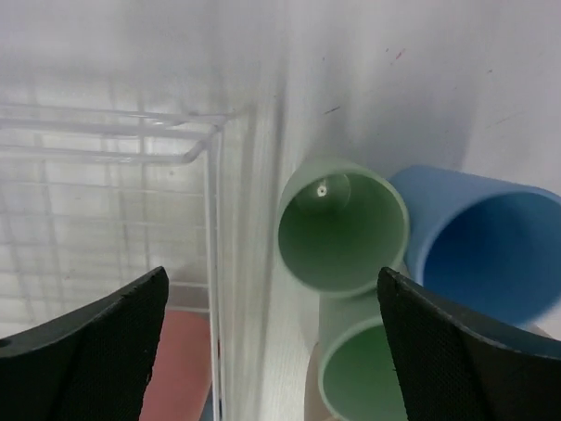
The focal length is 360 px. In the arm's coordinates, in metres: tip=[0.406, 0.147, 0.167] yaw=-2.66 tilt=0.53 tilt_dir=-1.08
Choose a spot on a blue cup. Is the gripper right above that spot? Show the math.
Blue cup: at (490, 248)
Spot straight below the gripper: (273, 184)
Error right in the picture ≈ 0.150 m
Error up in the picture ≈ -0.030 m
Picture right, in the arm's axes = (cos(yaw), sin(yaw)) = (cos(-2.66), sin(-2.66)) = (-0.886, -0.463)
Picture up, in the arm's axes = (-sin(yaw), cos(yaw)) = (0.463, -0.886)
Move = error right × picture right + error up × picture up = 0.150 × (-0.886, -0.463) + (-0.030) × (0.463, -0.886) = (-0.147, -0.043) m
Goal = tip + move = (0.406, 0.147) + (-0.147, -0.043) = (0.259, 0.104) m
Length of the move = √((-0.147)² + (-0.043)²) = 0.153 m
Lined up (within 0.02 m)? 0.153 ≥ 0.02, so no
